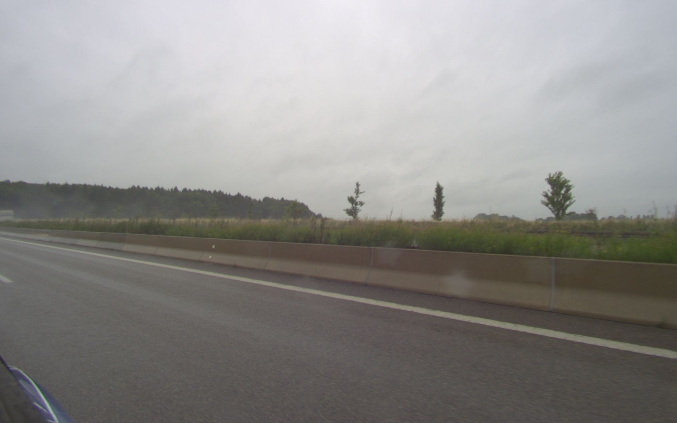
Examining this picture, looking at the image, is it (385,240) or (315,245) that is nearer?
(385,240)

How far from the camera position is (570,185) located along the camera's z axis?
91.2ft

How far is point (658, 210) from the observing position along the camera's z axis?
5.77m

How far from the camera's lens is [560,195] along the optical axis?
92.5 ft

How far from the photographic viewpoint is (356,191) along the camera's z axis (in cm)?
4152

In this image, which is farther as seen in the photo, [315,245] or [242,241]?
[242,241]

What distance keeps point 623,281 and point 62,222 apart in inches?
1241

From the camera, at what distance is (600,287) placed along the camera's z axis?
536cm

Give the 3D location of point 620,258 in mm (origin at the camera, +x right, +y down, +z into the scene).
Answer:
(4148, 668, 5483)

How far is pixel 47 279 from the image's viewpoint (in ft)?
31.6

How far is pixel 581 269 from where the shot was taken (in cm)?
556

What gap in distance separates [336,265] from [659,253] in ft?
18.8

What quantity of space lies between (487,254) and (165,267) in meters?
9.52

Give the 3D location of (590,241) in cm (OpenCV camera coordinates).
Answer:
(422, 49, 625)

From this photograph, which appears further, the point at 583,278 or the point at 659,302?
the point at 583,278

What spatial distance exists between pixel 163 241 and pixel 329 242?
7880 millimetres

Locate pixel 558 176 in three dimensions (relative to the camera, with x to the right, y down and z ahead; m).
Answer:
(16.84, -2.61, 28.55)

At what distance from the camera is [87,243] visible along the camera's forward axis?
20404 millimetres

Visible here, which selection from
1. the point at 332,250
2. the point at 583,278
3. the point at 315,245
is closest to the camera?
the point at 583,278

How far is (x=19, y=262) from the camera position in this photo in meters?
13.4

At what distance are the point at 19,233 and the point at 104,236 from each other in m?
20.6

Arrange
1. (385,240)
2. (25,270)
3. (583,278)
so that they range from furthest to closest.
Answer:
1. (25,270)
2. (385,240)
3. (583,278)

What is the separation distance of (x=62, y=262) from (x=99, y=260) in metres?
1.12
